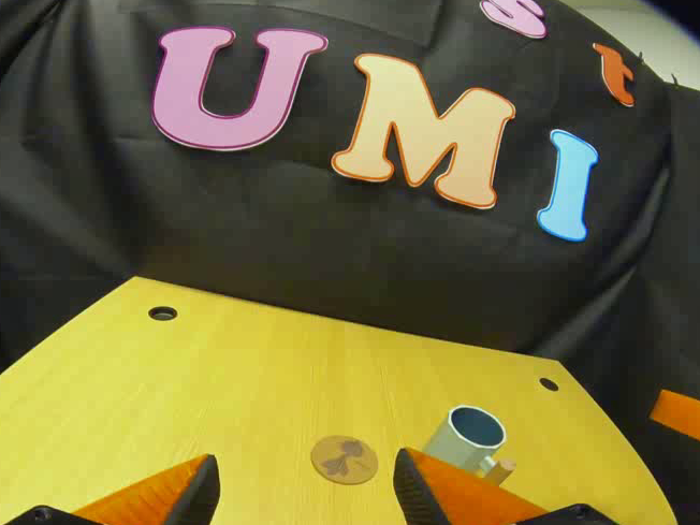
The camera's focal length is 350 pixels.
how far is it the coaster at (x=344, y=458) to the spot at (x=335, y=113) 23.6 inches.
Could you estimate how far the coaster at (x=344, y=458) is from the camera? 12.8 inches.
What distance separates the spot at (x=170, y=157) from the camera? 21.8 inches.
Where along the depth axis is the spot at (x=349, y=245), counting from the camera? 25.7 inches.
